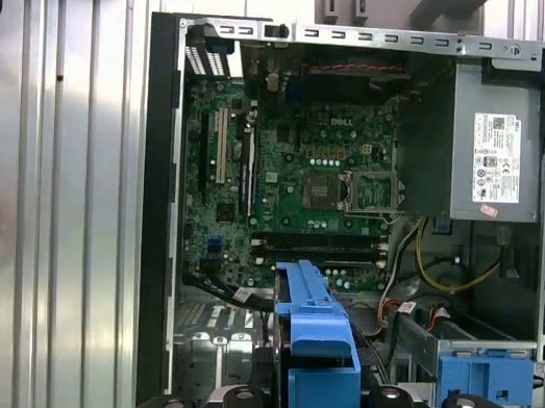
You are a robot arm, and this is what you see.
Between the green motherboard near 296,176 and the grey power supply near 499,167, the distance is 22 centimeters.
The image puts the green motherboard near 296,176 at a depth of 49 centimeters.
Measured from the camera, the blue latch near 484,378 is 34 centimeters away.
